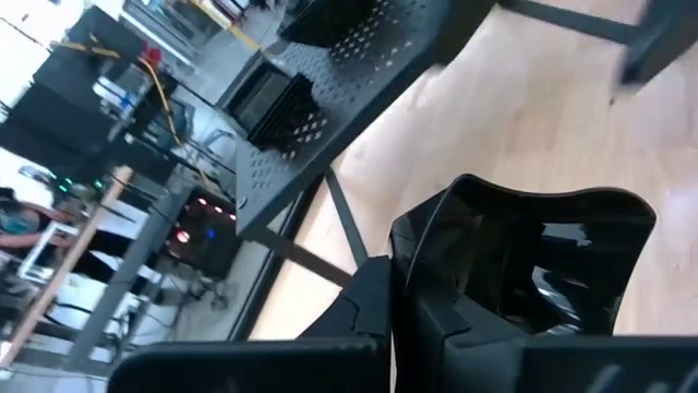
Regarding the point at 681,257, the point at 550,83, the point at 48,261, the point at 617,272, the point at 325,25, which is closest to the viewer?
the point at 617,272

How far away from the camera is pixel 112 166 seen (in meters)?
2.458

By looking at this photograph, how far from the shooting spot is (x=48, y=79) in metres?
2.120

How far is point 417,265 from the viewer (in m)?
0.090

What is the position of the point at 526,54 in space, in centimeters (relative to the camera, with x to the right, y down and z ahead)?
(18.4, -15.4, 37.0)

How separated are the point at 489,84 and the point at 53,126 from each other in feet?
9.421

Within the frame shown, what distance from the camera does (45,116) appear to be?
2259mm

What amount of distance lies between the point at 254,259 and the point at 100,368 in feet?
3.969

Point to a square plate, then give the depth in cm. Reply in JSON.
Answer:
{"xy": [524, 262], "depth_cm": 12.2}

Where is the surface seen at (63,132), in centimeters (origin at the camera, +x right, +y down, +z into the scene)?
(-192.4, -44.8, 233.0)

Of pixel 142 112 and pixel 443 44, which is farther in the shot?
pixel 142 112

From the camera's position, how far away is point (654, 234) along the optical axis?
218 mm

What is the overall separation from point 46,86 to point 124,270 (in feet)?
4.043

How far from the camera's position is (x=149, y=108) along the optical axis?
2.383 m

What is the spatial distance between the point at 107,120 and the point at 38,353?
59.09 inches

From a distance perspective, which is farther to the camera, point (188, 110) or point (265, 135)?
point (188, 110)

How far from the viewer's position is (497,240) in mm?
120

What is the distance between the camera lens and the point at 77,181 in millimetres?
2421
